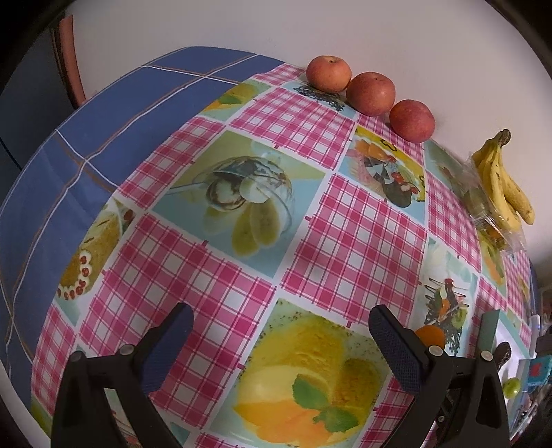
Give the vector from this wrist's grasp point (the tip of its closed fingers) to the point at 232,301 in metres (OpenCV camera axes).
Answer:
(-0.032, 0.005, 0.007)

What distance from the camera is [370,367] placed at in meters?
0.134

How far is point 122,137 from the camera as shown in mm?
174

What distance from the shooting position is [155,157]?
0.558ft

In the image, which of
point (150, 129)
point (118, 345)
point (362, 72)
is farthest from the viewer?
point (362, 72)

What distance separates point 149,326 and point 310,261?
128mm

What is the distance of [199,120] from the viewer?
0.647 feet

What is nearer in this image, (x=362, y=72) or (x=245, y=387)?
(x=245, y=387)

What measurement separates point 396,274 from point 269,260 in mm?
114

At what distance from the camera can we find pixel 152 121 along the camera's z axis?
0.189 metres

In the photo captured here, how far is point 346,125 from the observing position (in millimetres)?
235

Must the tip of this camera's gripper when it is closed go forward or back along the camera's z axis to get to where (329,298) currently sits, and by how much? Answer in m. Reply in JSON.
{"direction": "forward", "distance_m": 0.020}

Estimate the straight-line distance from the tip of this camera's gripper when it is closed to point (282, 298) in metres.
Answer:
0.015

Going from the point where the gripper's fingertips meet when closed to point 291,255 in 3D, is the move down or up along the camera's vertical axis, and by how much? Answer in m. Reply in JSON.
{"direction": "up", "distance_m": 0.025}

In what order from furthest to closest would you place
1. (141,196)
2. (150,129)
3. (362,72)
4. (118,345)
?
1. (362,72)
2. (150,129)
3. (141,196)
4. (118,345)

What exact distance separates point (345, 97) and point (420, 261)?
0.283 meters

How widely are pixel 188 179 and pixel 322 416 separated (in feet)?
0.722

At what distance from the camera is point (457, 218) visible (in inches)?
8.49

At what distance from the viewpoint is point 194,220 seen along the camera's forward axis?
15.4 cm

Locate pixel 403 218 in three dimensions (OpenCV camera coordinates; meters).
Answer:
(0.128, -0.025, 0.191)

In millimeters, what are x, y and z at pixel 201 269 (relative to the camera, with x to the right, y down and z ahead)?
(-54, 19, 141)

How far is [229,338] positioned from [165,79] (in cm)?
38.1

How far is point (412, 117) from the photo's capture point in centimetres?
22.5

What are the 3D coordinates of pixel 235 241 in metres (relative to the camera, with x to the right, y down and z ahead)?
(-0.032, -0.001, 0.154)

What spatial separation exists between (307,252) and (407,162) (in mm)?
203

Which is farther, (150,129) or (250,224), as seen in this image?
(150,129)

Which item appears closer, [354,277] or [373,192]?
[354,277]
